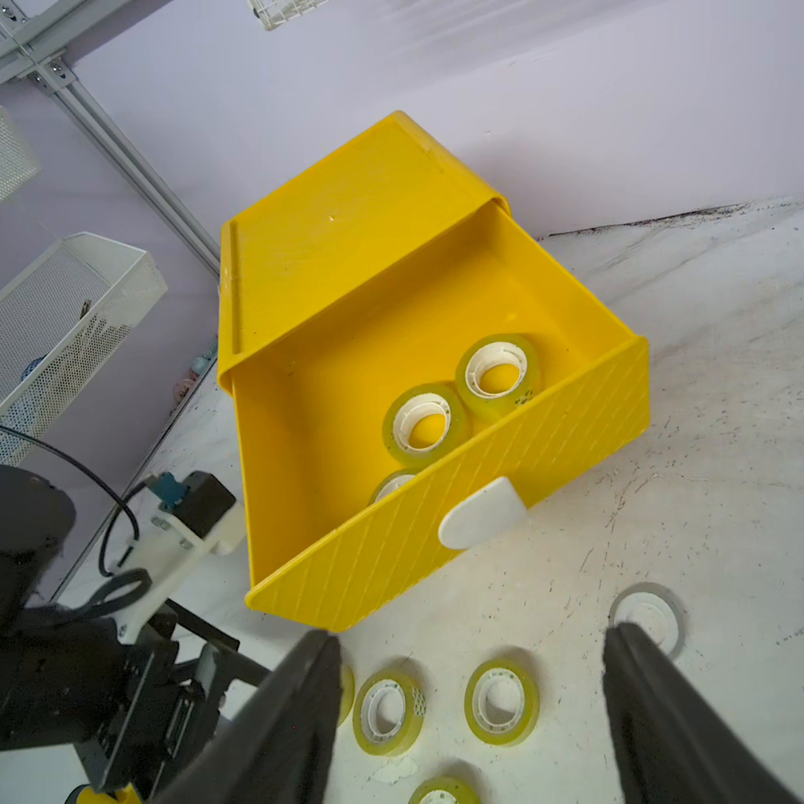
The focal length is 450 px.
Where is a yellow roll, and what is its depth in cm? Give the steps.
Location: (499, 724)
Edge pixels: (464, 702), (539, 702)
Size in pixels = 539 - 464 = 75 px
Physical size ≈ 5.0 cm
Distance = focal length × physical size / size in pixels = 450 × 5.0 / 75 = 30.0 cm
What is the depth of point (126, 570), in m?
0.269
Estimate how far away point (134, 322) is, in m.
0.588
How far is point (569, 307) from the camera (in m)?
0.233
